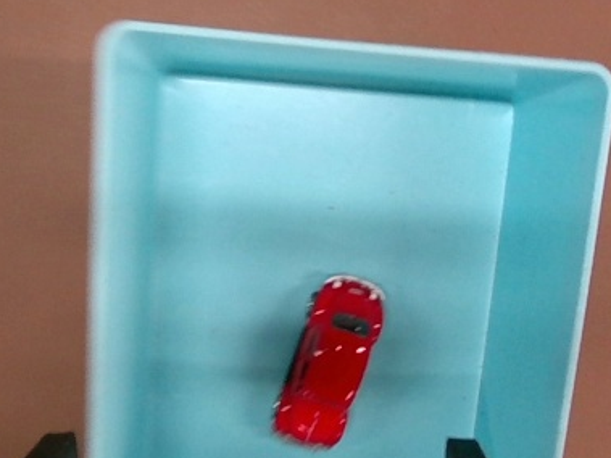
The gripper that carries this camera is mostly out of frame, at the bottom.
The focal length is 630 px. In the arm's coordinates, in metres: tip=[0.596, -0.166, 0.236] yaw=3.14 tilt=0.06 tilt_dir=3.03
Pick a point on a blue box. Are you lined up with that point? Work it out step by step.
Blue box: pixel (352, 57)
Where the gripper would land: (267, 275)
Error right in the picture ~ 0.044 m
Error up in the picture ~ 0.124 m
Picture right, in the arm's axes = (cos(yaw), sin(yaw)) = (cos(3.14), sin(3.14)) = (-1.000, 0.002)
Picture up, in the arm's axes = (-sin(yaw), cos(yaw)) = (-0.002, -1.000)
Move = error right * picture right + error up * picture up = 0.044 * (-1.000, 0.002) + 0.124 * (-0.002, -1.000) = (-0.044, -0.124) m
New position = tip + move = (0.596, -0.166) + (-0.044, -0.124) = (0.552, -0.290) m
Distance to move = sqrt((-0.044)**2 + (-0.124)**2) = 0.132 m
Lined up (within 0.02 m)? 0.132 >= 0.02, so no
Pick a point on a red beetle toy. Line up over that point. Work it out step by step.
Red beetle toy: pixel (332, 362)
Where the gripper would land: (267, 275)
Error right in the picture ~ 0.036 m
Error up in the picture ~ -0.040 m
Picture right, in the arm's axes = (cos(yaw), sin(yaw)) = (cos(3.14), sin(3.14)) = (-1.000, 0.002)
Picture up, in the arm's axes = (-sin(yaw), cos(yaw)) = (-0.002, -1.000)
Move = error right * picture right + error up * picture up = 0.036 * (-1.000, 0.002) + (-0.040) * (-0.002, -1.000) = (-0.036, 0.040) m
New position = tip + move = (0.596, -0.166) + (-0.036, 0.040) = (0.560, -0.126) m
Distance to move = sqrt((-0.036)**2 + 0.040**2) = 0.054 m
Lined up before the move (within 0.02 m)? 0.054 >= 0.02, so no
